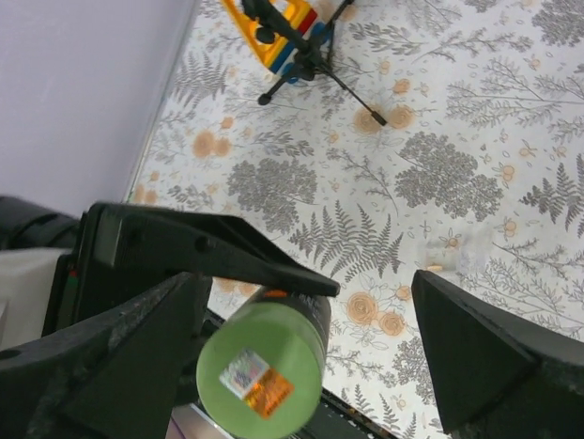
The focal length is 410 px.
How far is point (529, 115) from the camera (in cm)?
43.0
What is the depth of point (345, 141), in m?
0.534
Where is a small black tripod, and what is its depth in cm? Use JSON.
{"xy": [312, 65], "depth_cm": 50.2}
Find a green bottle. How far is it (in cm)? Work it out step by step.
Location: (262, 356)
Edges: (199, 355), (323, 374)
Apparent size = sqrt((323 - 199)**2 + (374 - 355)**2) = 125 px
Physical size ~ 5.0 cm
Distance = focal length * physical size / apparent size = 410 * 5.0 / 125 = 16.4 cm
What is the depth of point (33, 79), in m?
0.611
